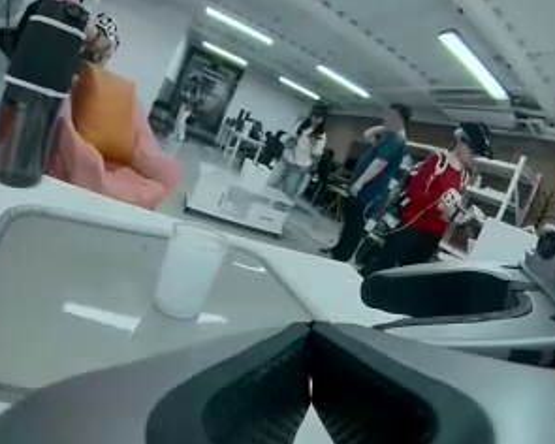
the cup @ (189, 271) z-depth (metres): 0.27
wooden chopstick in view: No
